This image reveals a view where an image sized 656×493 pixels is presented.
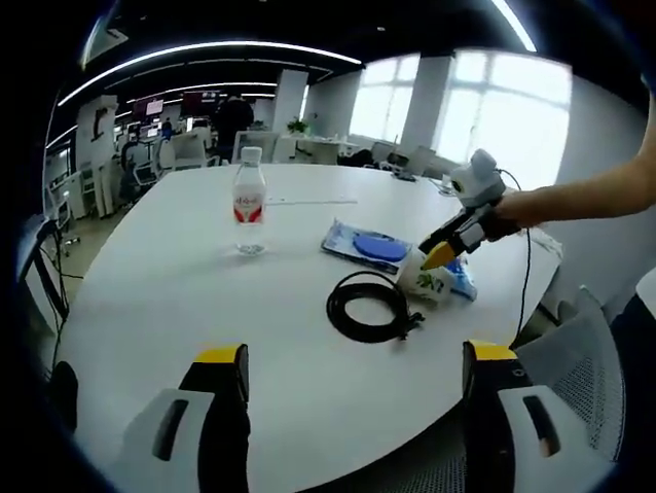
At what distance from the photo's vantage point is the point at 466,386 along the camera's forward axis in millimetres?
68

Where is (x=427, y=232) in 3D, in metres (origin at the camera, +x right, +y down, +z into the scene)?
(0.276, -0.042, 0.562)

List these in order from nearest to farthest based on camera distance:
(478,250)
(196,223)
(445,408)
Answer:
(445,408) → (196,223) → (478,250)

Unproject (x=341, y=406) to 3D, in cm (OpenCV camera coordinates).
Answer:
(0.9, 15.2, 16.7)

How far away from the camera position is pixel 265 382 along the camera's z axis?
180 mm

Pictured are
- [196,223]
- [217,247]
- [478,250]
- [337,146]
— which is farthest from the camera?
[337,146]

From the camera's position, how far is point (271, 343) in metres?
0.22

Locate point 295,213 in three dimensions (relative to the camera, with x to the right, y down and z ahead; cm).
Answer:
(-8.2, -8.2, 53.8)

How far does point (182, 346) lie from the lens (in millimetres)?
191

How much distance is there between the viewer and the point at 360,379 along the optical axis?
0.20 metres

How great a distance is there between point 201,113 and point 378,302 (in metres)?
3.46

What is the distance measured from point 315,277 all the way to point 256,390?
19.6cm

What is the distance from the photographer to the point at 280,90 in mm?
4441

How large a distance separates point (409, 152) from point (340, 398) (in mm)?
3331

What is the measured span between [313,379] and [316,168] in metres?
1.02

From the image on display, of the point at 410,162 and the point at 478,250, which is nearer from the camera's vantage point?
the point at 478,250

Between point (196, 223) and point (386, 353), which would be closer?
point (386, 353)

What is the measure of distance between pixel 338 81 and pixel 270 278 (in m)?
5.90

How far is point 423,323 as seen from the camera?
0.27 m

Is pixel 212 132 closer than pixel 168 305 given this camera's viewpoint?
No

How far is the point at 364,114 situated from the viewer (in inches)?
149.91

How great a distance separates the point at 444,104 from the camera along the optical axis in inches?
84.18
